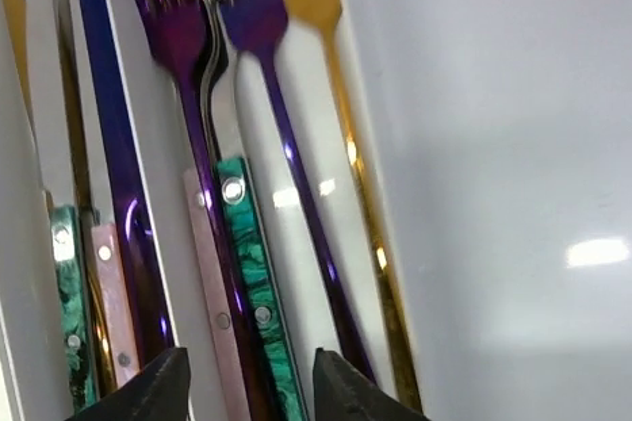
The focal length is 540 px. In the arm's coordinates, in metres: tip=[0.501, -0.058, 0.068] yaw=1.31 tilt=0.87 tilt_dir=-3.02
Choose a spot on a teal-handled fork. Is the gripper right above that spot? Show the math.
Teal-handled fork: at (260, 289)
Going straight down, the gripper lands at: (310, 333)
Offset right in the picture: about -0.018 m
Offset up in the picture: about 0.016 m
Picture right, in the arm's axes = (cos(yaw), sin(yaw)) = (cos(1.31), sin(1.31)) = (0.258, 0.966)
Picture up, in the arm's axes = (-sin(yaw), cos(yaw)) = (-0.966, 0.258)
Move = offset right * picture right + offset up * picture up = -0.018 * (0.258, 0.966) + 0.016 * (-0.966, 0.258) = (-0.020, -0.013) m
Goal = tip + move = (0.501, -0.058) + (-0.020, -0.013) = (0.481, -0.071) m
Length of the move = sqrt((-0.020)^2 + (-0.013)^2) = 0.024 m
Lined up (within 0.02 m)? 0.024 >= 0.02, so no
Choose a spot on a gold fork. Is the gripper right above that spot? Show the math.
Gold fork: at (362, 194)
Going straight down, the gripper lands at: (310, 333)
Offset right in the picture: about 0.020 m
Offset up in the picture: about 0.051 m
Picture right, in the arm's axes = (cos(yaw), sin(yaw)) = (cos(1.31), sin(1.31)) = (0.258, 0.966)
Picture up, in the arm's axes = (-sin(yaw), cos(yaw)) = (-0.966, 0.258)
Move = offset right * picture right + offset up * picture up = 0.020 * (0.258, 0.966) + 0.051 * (-0.966, 0.258) = (-0.044, 0.032) m
Goal = tip + move = (0.501, -0.058) + (-0.044, 0.032) = (0.457, -0.026) m
Length of the move = sqrt((-0.044)^2 + 0.032^2) = 0.054 m
Lined up (within 0.02 m)? 0.054 >= 0.02, so no
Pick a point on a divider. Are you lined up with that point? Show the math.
Divider: at (145, 167)
Going straight down, the gripper lands at: (310, 333)
Offset right in the picture: about -0.056 m
Offset up in the picture: about 0.062 m
Picture right, in the arm's axes = (cos(yaw), sin(yaw)) = (cos(1.31), sin(1.31)) = (0.258, 0.966)
Picture up, in the arm's axes = (-sin(yaw), cos(yaw)) = (-0.966, 0.258)
Move = offset right * picture right + offset up * picture up = -0.056 * (0.258, 0.966) + 0.062 * (-0.966, 0.258) = (-0.074, -0.038) m
Goal = tip + move = (0.501, -0.058) + (-0.074, -0.038) = (0.427, -0.096) m
Length of the move = sqrt((-0.074)^2 + (-0.038)^2) = 0.083 m
Lined up (within 0.02 m)? 0.083 >= 0.02, so no
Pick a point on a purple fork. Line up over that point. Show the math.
Purple fork: at (213, 221)
Going straight down, the gripper lands at: (310, 333)
Offset right in the picture: about -0.036 m
Offset up in the picture: about 0.042 m
Picture right, in the arm's axes = (cos(yaw), sin(yaw)) = (cos(1.31), sin(1.31)) = (0.258, 0.966)
Picture up, in the arm's axes = (-sin(yaw), cos(yaw)) = (-0.966, 0.258)
Move = offset right * picture right + offset up * picture up = -0.036 * (0.258, 0.966) + 0.042 * (-0.966, 0.258) = (-0.050, -0.024) m
Goal = tip + move = (0.501, -0.058) + (-0.050, -0.024) = (0.451, -0.082) m
Length of the move = sqrt((-0.050)^2 + (-0.024)^2) = 0.055 m
Lined up to begin with (within 0.02 m)? 0.055 >= 0.02, so no
